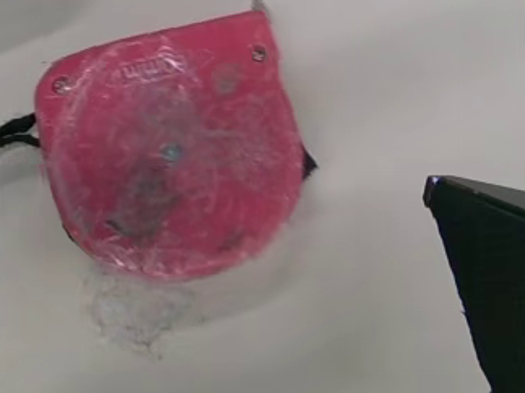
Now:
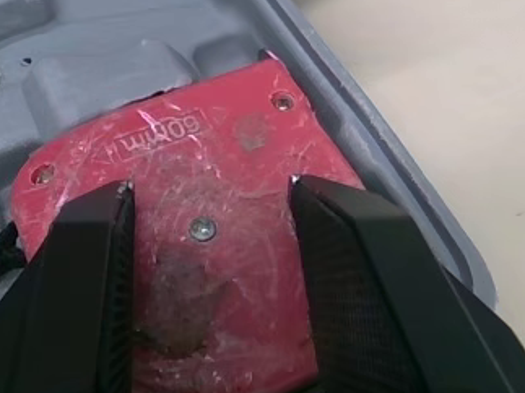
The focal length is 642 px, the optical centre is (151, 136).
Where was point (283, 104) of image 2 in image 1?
moved
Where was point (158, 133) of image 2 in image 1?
moved
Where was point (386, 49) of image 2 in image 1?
out of view
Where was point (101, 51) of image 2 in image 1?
out of view
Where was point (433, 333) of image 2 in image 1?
on the gripper
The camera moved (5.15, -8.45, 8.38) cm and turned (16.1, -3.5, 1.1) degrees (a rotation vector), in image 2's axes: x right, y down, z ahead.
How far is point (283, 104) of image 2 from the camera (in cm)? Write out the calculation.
Same point in image 1: it moved, so can't triangulate
Depth by eye ≈ 12.0 cm
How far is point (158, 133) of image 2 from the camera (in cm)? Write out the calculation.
Same point in image 1: it moved, so can't triangulate
Depth by eye ≈ 11.8 cm
